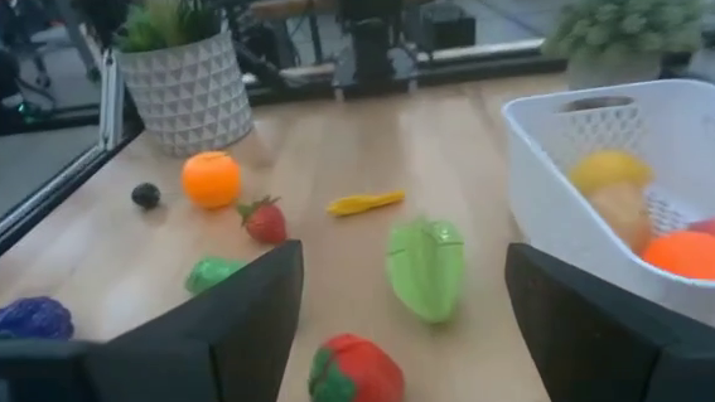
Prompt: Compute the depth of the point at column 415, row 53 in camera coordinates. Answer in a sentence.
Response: Looking through the camera, the point at column 415, row 53 is about 25.8 in away.

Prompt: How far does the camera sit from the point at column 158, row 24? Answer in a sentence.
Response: From the viewpoint of this photo, the point at column 158, row 24 is 17.9 in away.

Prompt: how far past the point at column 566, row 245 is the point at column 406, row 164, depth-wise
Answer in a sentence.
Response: In this image, the point at column 406, row 164 is behind the point at column 566, row 245 by roughly 7.9 in.

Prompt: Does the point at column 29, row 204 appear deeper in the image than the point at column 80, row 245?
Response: Yep.

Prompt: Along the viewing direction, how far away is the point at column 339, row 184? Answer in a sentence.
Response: Along the camera's viewing axis, the point at column 339, row 184 is 15.9 in out.

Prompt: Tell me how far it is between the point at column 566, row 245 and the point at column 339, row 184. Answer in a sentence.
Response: The real-world distance between the point at column 566, row 245 and the point at column 339, row 184 is approximately 9.1 in.

